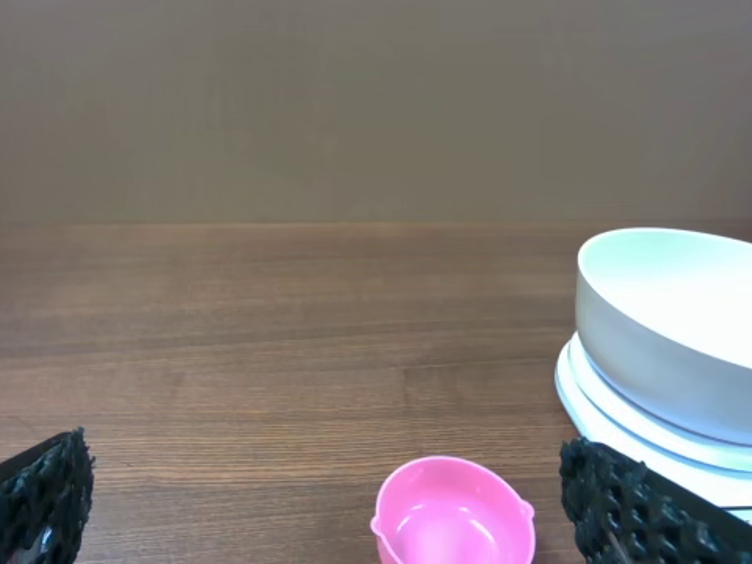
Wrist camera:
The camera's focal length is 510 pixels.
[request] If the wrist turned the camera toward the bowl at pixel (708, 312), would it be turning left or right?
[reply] Right
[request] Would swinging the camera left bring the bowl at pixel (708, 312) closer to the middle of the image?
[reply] No
